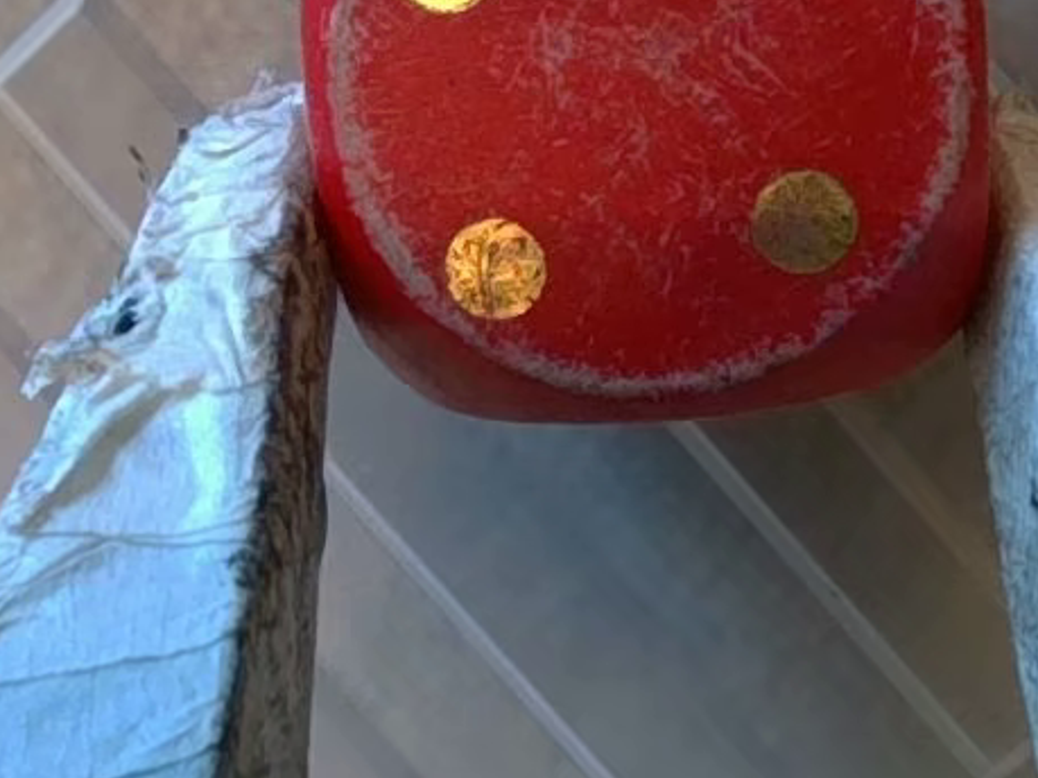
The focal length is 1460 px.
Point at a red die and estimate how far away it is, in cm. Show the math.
Location: (641, 62)
Endpoints: (305, 98), (986, 46)
Size in pixels = sqrt((986 - 305)^2 + (98 - 46)^2) = 683 px
Real size: about 5.3 cm
Depth = focal length * real size / size in pixels = 1460 * 5.3 / 683 = 11.3 cm
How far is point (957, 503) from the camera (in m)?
0.157
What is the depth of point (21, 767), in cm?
8.2
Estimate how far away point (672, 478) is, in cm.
16.1
